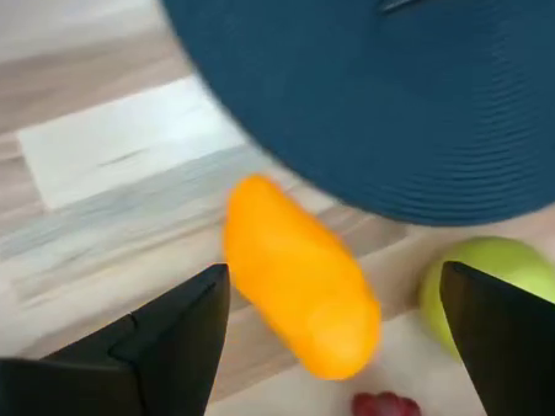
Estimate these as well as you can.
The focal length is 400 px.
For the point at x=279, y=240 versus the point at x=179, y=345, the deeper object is the point at x=279, y=240.
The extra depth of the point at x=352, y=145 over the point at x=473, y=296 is 5.9 inches.
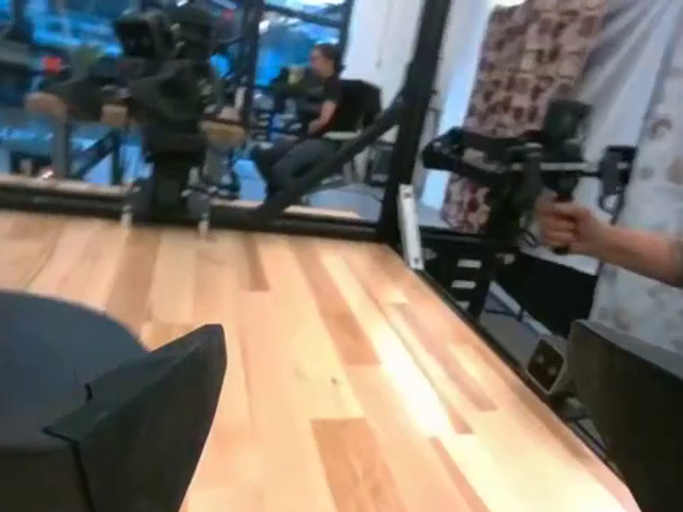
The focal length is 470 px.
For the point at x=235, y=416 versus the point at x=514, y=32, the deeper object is the point at x=514, y=32.
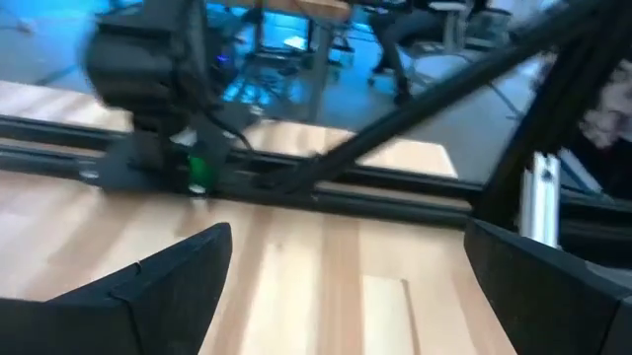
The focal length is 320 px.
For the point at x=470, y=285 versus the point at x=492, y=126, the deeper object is the point at x=492, y=126.
